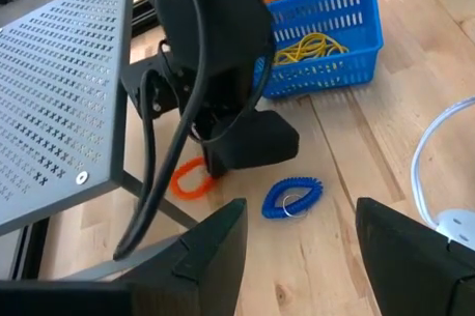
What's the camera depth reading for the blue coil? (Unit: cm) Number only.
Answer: 31.4
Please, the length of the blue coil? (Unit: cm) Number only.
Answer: 5.9
